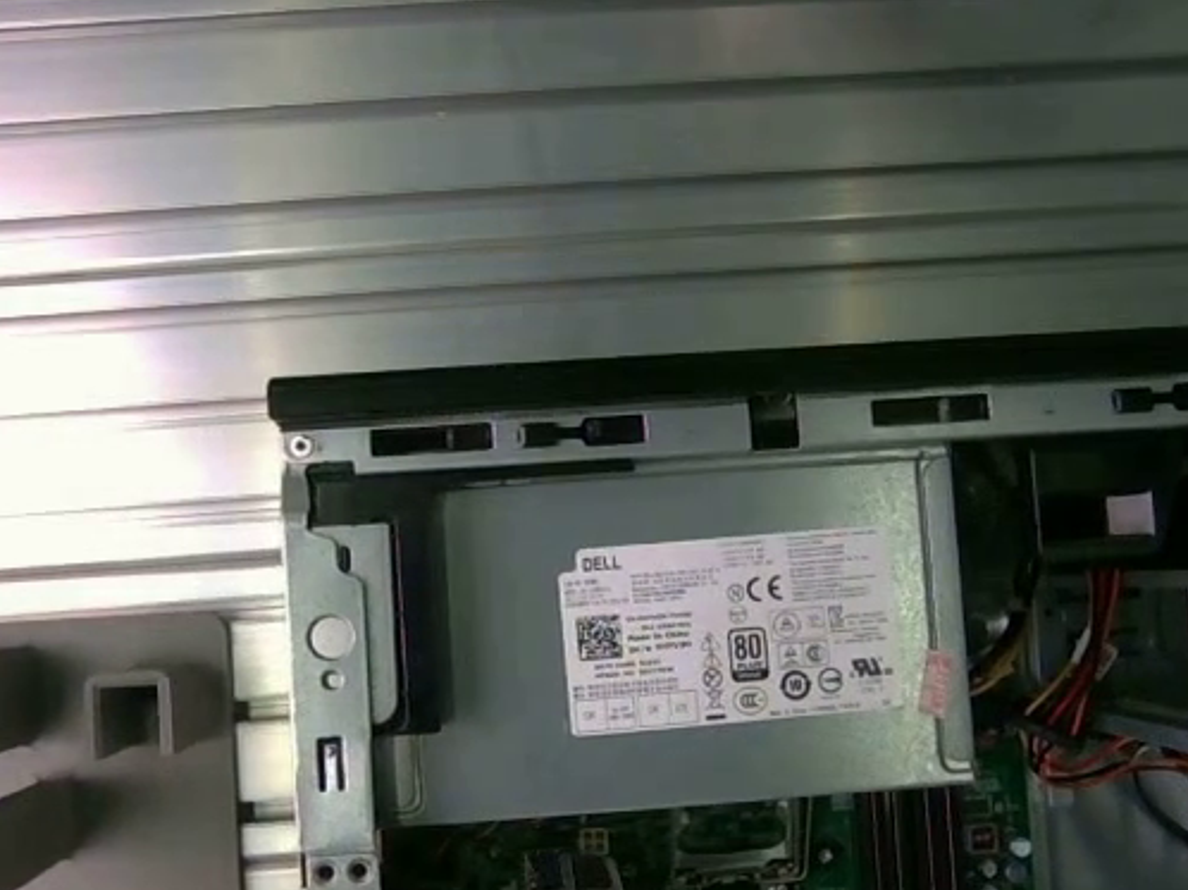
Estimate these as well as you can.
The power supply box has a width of 7.8 centimetres.
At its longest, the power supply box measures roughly 12.1 centimetres.
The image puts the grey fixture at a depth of 30.9 centimetres.
